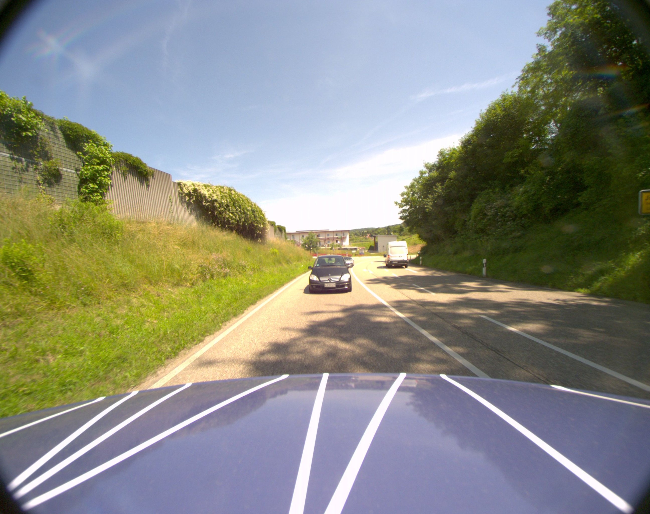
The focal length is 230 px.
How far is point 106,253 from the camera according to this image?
21.7ft

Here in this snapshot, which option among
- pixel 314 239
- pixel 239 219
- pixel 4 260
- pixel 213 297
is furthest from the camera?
pixel 314 239

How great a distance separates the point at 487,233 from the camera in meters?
18.7

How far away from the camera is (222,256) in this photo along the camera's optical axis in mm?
11686

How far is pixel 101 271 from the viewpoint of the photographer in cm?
616

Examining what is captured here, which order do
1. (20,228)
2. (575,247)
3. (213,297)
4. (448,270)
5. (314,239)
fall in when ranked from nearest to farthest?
1. (20,228)
2. (213,297)
3. (575,247)
4. (448,270)
5. (314,239)

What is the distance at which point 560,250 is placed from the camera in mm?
10364

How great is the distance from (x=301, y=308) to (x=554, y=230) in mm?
13730

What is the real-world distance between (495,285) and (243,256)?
48.1 feet

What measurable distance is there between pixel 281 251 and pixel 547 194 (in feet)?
73.7

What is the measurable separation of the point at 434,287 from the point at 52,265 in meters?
12.2

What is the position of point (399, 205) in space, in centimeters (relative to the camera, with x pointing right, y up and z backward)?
(1356, 1010, -4245)

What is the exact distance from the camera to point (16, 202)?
6491 millimetres

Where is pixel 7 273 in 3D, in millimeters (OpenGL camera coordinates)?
(-5729, -254, -4107)

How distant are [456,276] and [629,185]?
7494 mm

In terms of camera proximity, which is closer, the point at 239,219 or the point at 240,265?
the point at 240,265

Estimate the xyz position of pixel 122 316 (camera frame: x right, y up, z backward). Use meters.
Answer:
(-4.82, -1.33, -5.41)

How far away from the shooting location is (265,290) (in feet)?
34.8

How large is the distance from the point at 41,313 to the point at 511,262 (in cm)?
1802

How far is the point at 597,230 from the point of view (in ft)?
30.9

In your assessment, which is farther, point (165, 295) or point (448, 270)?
point (448, 270)

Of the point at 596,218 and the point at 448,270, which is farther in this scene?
the point at 448,270

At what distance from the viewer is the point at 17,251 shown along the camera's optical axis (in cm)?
431
